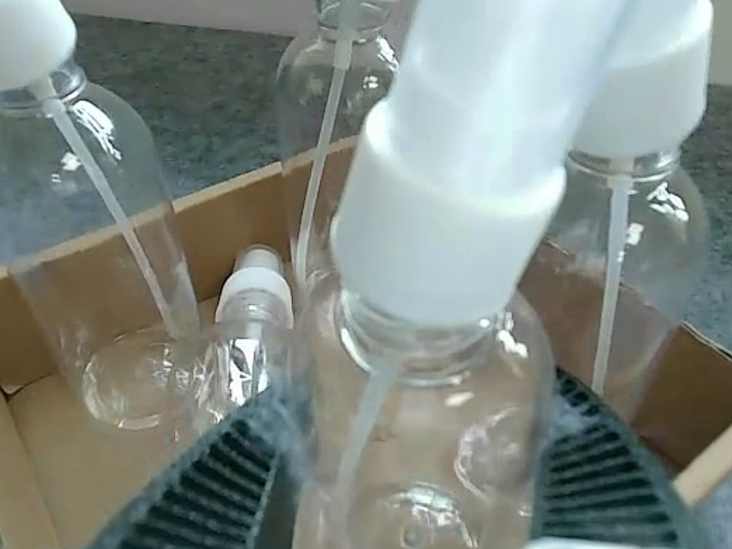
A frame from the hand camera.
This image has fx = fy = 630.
Can you tell how far pixel (x=634, y=294) is from the camera (mm)? A rough figure will do.
118
By what amount is pixel (x=663, y=402) deeper than pixel (x=644, y=105) (mm)? A rough figure will do.
76
Which is the more distant of pixel (x=94, y=460) and pixel (x=425, y=420)?
pixel (x=94, y=460)
how far is pixel (x=94, y=460) from pixel (x=112, y=193) in real life
Measure in mm. A rough figure will do.
83
Find the distance between pixel (x=425, y=420) and pixel (x=663, y=402). Measure in mm. A rough figure will do.
105
